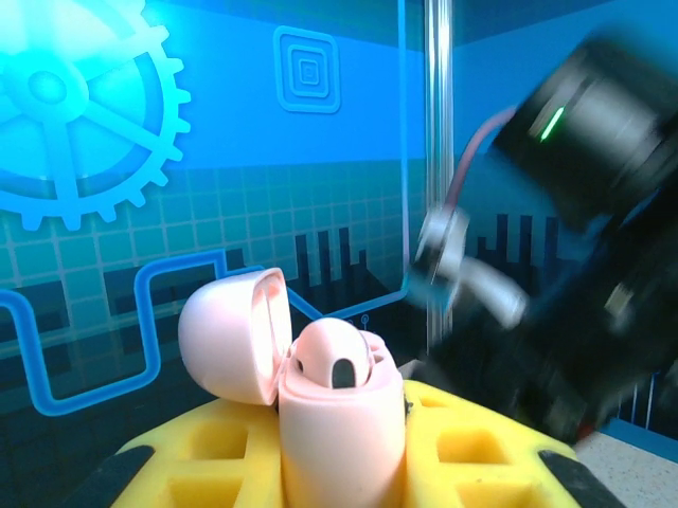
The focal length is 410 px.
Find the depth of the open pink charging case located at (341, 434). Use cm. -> 6.2
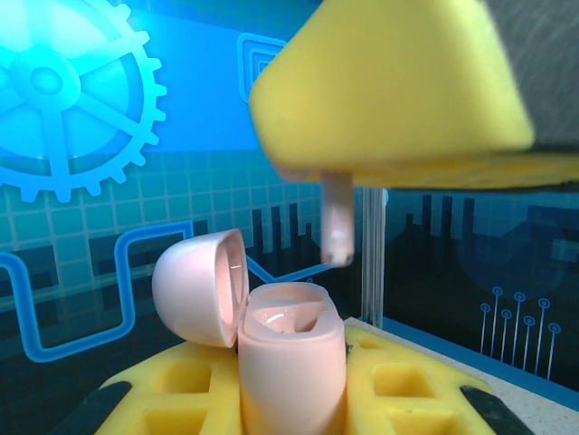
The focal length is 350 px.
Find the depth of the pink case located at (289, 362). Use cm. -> 5.8
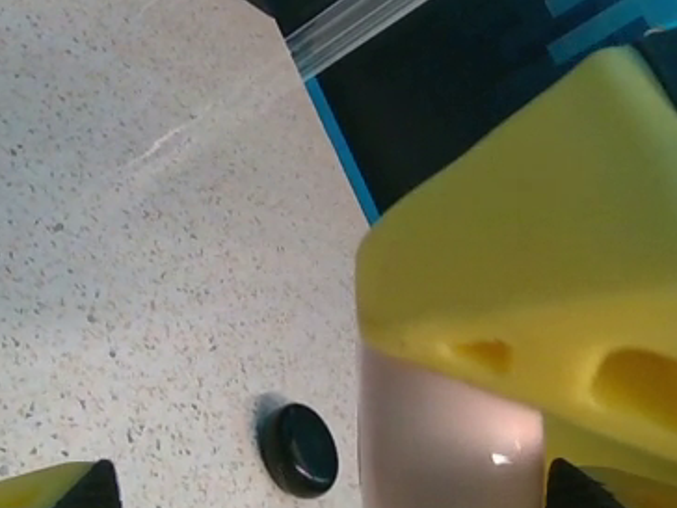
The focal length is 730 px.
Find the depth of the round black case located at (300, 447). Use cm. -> 36.6
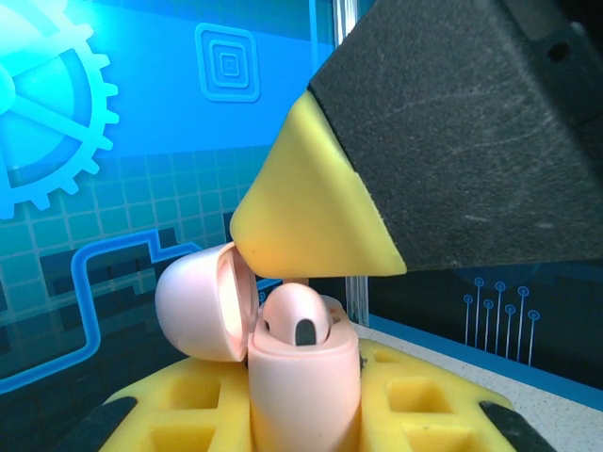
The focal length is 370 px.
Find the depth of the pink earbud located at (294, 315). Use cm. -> 7.3
